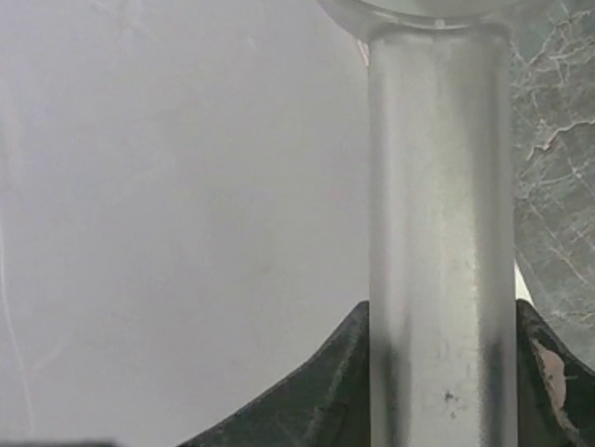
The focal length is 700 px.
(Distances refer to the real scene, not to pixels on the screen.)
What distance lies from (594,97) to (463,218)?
7.9 cm

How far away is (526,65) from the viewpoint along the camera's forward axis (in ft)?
0.597

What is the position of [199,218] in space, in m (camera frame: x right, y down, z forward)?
(-0.033, -0.002, 0.258)

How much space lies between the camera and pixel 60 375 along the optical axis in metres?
0.230

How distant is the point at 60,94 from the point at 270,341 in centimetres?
10.8

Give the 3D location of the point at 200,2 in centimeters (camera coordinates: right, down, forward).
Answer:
(-3.4, -8.1, 26.9)

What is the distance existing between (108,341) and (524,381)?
6.65 inches

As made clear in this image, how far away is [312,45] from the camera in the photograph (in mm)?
290

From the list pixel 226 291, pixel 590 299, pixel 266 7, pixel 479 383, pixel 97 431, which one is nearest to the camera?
pixel 479 383

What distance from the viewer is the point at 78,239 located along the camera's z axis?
23.8 centimetres

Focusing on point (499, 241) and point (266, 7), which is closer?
point (499, 241)

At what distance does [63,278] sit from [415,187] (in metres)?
0.149

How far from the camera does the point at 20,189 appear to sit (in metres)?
0.232

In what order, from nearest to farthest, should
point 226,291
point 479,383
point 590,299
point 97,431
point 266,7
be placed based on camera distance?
point 479,383, point 590,299, point 97,431, point 226,291, point 266,7

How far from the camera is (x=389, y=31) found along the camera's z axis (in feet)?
0.391

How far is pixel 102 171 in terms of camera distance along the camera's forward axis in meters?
0.244

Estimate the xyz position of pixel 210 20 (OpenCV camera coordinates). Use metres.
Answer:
(-0.030, -0.075, 0.270)

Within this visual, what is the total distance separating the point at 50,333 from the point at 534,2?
17.6 centimetres

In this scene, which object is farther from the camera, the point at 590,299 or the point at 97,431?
the point at 97,431

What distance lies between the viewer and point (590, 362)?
0.206m

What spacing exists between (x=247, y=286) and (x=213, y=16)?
10.0cm

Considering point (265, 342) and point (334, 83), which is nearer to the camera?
point (265, 342)

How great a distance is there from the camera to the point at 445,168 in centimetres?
11.6
